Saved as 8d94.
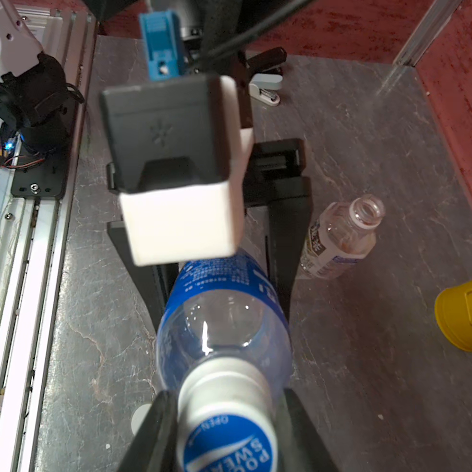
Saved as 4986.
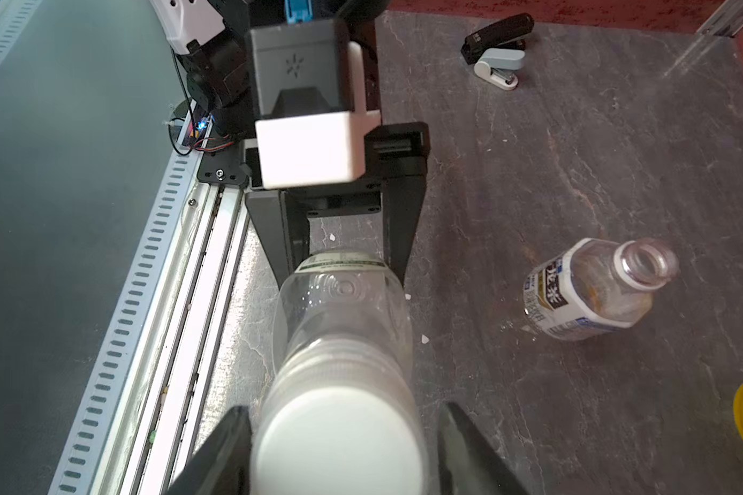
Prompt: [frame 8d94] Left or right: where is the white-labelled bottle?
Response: Right.

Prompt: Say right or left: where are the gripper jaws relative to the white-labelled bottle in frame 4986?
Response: Left.

